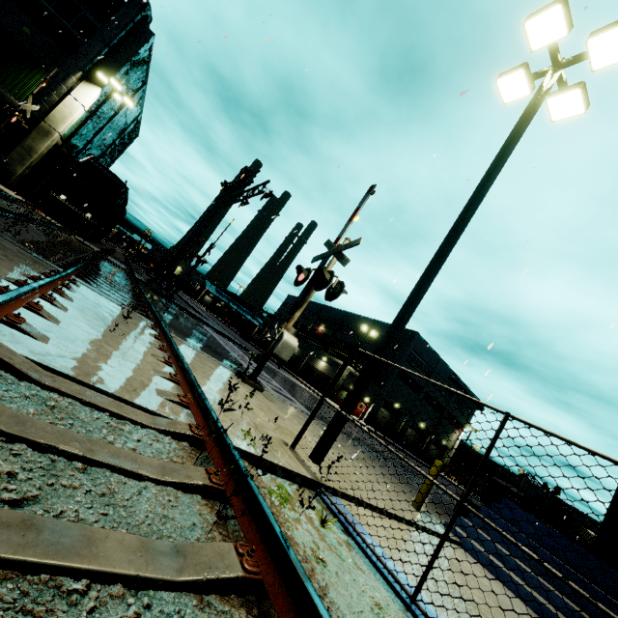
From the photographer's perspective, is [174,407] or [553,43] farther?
[553,43]

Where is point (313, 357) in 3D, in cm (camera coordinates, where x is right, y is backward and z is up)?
(63, -4462, -704)

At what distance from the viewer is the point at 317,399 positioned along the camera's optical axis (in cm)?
2797

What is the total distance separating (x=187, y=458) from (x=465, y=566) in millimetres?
5918

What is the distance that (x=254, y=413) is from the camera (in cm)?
566

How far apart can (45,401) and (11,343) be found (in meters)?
0.72

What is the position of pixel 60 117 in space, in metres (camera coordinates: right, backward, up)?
(-16.61, -20.64, 12.80)

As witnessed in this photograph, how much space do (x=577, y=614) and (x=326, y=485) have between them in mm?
5680

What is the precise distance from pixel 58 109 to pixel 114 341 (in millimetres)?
25358

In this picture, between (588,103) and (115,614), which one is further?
(588,103)

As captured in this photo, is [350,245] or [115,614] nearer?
[115,614]

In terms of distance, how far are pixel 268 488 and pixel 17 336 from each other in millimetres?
2845

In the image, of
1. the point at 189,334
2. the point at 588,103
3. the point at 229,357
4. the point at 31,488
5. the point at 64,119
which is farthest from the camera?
the point at 64,119

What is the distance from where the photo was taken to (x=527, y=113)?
256 inches

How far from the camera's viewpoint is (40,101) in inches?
752

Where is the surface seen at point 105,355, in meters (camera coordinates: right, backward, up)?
(-2.37, -3.60, -0.54)

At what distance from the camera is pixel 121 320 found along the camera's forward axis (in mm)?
5832

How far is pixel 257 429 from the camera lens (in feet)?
15.8

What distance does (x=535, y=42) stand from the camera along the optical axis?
6676 millimetres

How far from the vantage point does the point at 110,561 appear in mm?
1350

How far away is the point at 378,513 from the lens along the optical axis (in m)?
5.15

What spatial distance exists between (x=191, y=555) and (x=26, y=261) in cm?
610

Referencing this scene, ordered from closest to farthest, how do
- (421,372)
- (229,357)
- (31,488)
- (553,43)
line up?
(31,488) → (553,43) → (229,357) → (421,372)
